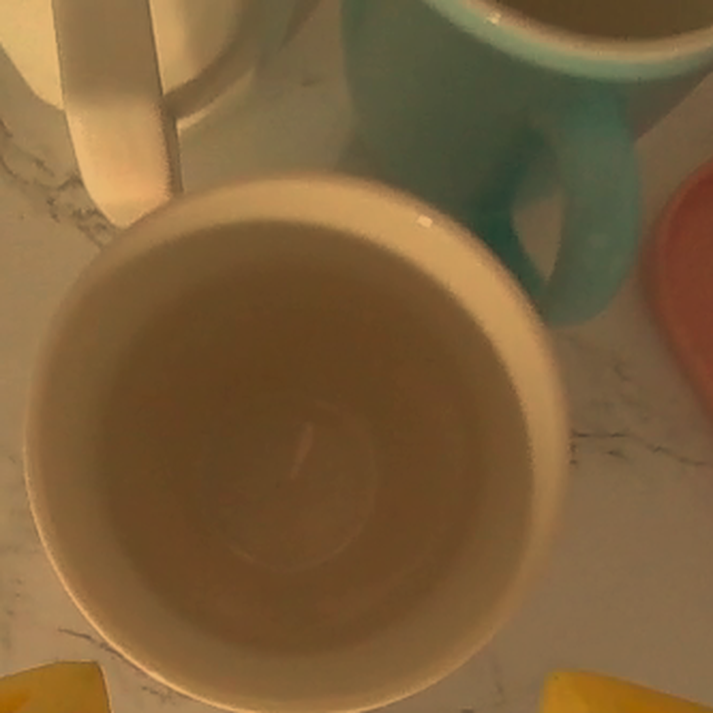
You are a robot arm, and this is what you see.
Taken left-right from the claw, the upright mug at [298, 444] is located 8 mm left.
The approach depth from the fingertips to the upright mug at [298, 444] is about 125 mm.
